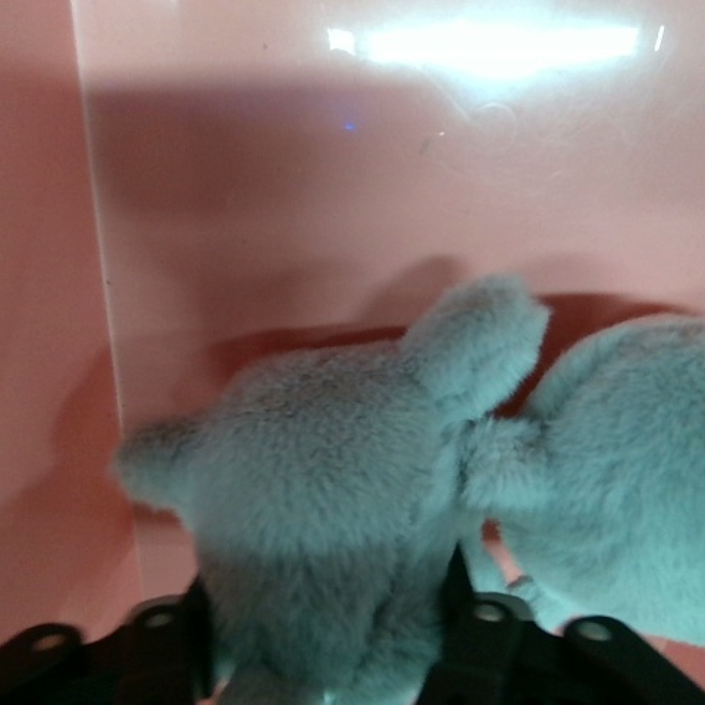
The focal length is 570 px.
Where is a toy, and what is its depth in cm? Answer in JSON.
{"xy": [660, 485], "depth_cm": 11.9}
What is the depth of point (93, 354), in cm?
16.5
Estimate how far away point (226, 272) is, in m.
0.16
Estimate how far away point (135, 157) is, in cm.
15.0
